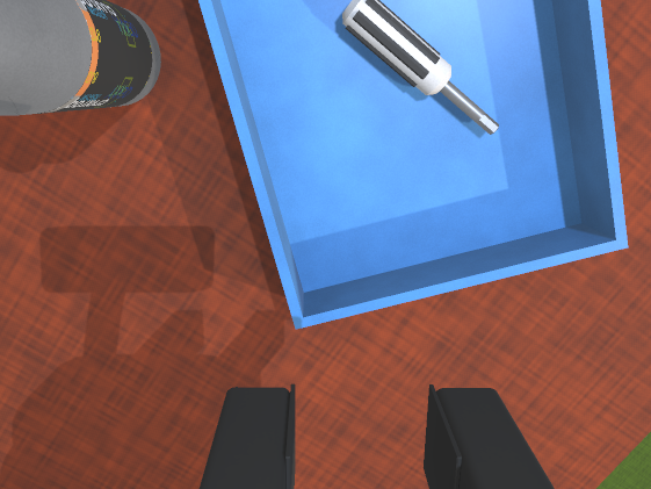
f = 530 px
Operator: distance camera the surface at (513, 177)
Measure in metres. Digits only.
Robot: 0.274
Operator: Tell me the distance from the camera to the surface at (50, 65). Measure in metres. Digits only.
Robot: 0.156
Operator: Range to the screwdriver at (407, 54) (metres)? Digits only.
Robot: 0.239
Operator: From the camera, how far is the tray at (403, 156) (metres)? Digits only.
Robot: 0.270
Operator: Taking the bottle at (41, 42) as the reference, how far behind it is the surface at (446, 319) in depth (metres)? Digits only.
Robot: 0.149
